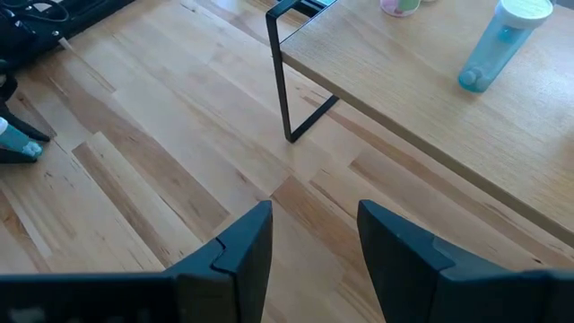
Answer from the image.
Measured at the fingertips, my distance to the white cap seen at (523, 13) is 6 inches.
